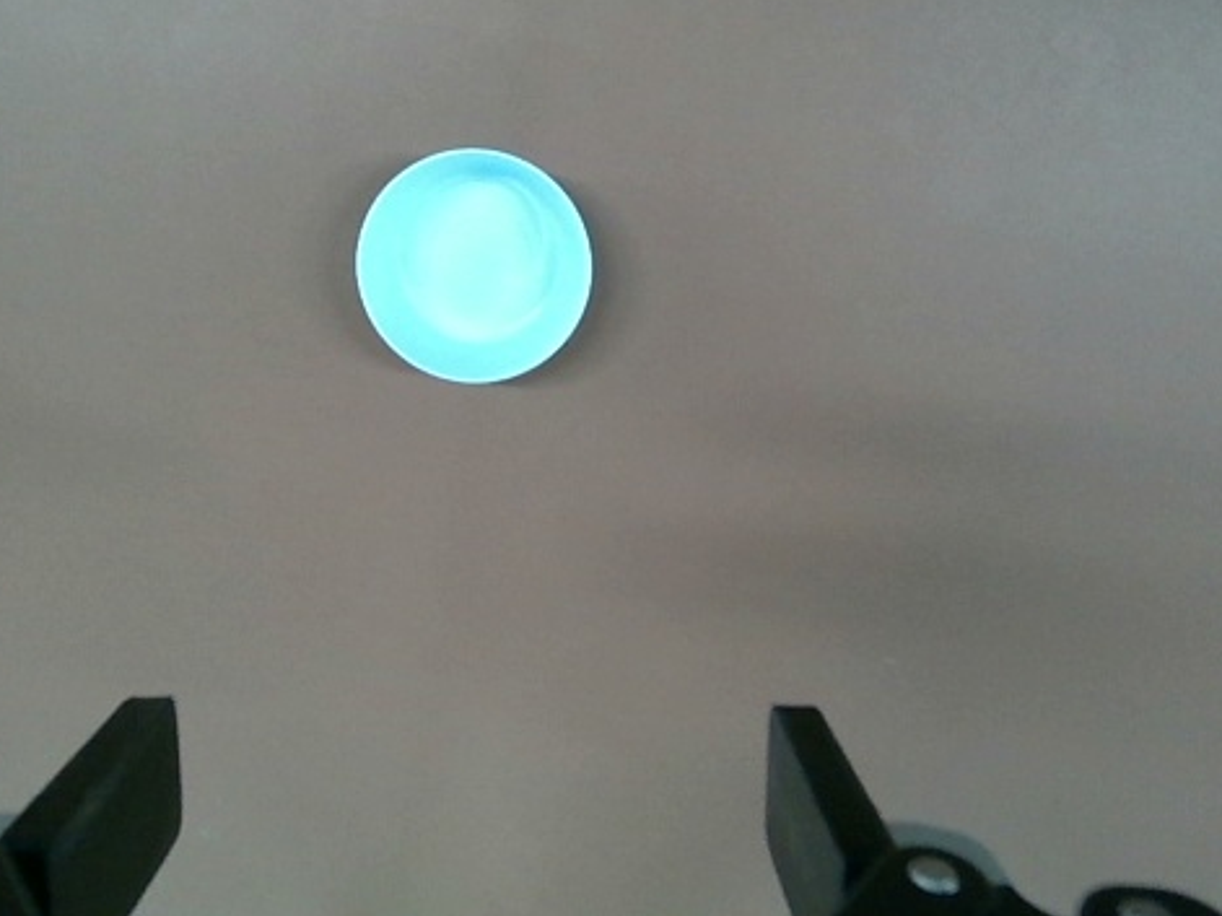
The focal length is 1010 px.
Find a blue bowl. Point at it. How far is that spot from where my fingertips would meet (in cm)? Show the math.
Where the fingertips would meet: at (482, 727), depth ≈ 16.4 cm
Blue bowl: at (476, 268), depth ≈ 54.9 cm
Ahead = object depth - fingertip depth = 54.9 - 16.4 = 38.5 cm
Right of the fingertips ≈ -2.9 cm
Down from the fingertips ≈ -11.1 cm
Distance = √(ahead² + right² + down²) = √(38.5² + (-2.9)² + (-11.1)²) = 40.2 cm
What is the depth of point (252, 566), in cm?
59.2
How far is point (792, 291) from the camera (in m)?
0.553
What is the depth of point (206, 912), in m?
0.644
